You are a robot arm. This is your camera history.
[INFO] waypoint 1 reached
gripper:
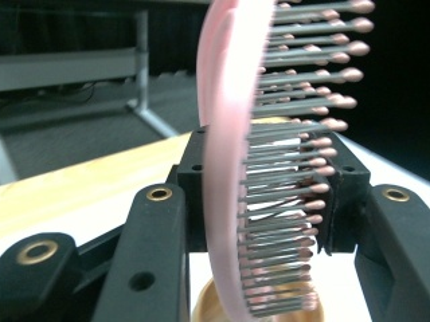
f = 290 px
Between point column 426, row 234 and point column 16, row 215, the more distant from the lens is point column 16, row 215.
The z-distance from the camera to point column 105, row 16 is 162.7 centimetres.
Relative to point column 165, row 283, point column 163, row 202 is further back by 2.4 centimetres.
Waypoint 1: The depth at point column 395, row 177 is 43.4 centimetres.
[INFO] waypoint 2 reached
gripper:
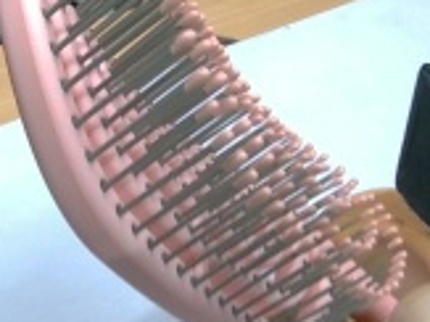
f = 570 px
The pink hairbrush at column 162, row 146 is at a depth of 8.8 centimetres.
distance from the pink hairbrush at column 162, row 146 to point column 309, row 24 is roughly 40.2 centimetres
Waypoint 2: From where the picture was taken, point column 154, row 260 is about 9.0 centimetres away.
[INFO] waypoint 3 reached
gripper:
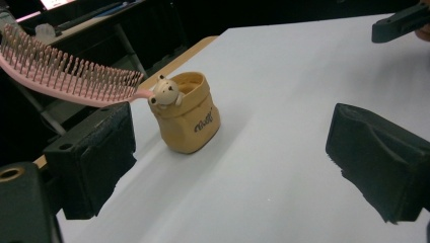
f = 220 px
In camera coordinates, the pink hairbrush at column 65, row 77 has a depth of 20.0 centimetres.
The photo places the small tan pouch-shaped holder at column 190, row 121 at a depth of 26.1 centimetres.
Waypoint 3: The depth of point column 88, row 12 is 147.7 centimetres.
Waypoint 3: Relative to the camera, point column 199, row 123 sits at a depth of 27.0 centimetres.
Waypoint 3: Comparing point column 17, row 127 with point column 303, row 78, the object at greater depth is point column 17, row 127.
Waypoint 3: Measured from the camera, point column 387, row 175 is 6.7 centimetres away.
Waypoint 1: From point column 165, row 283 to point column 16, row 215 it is 31.6 centimetres.
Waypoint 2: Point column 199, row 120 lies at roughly 9.1 centimetres from the camera.
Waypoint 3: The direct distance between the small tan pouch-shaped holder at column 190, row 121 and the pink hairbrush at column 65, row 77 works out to 13.0 centimetres.
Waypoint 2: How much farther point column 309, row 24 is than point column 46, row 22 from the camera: 39.1 centimetres.
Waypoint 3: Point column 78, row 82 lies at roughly 20.6 centimetres from the camera.
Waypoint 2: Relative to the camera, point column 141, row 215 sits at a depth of 8.8 centimetres.
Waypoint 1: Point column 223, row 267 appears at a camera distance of 7.7 centimetres.
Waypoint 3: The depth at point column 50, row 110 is 146.6 centimetres.
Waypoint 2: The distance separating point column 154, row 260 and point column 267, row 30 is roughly 41.1 centimetres.
